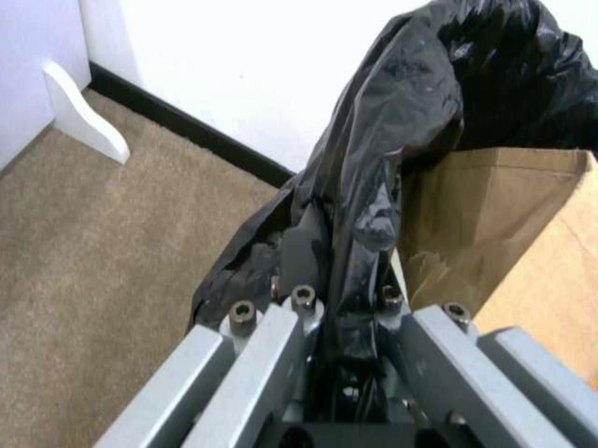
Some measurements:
distance camera to the surface at (15, 315): 0.443 m
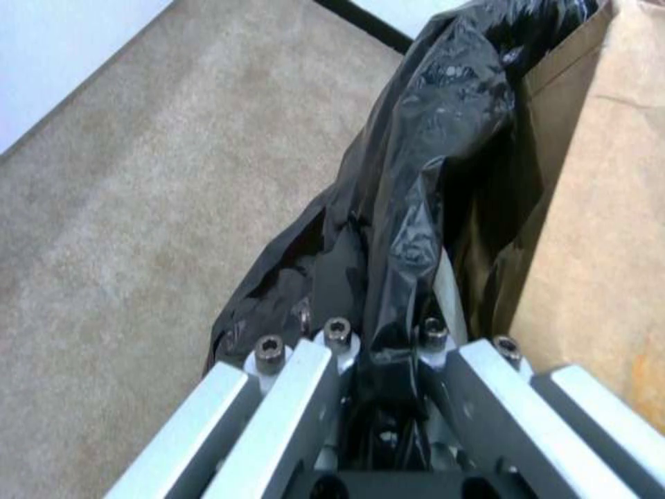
distance camera to the floor at pixel (139, 181): 0.629 m
